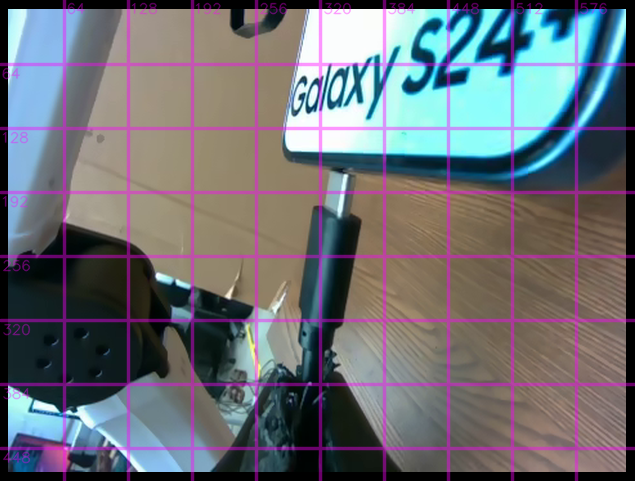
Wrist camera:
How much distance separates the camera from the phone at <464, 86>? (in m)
0.044
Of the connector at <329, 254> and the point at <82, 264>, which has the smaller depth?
connector at <329, 254>
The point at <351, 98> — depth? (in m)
0.065
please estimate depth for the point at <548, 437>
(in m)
0.313
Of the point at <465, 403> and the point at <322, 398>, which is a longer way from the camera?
point at <465, 403>
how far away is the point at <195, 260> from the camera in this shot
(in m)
0.824
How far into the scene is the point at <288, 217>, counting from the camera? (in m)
0.862
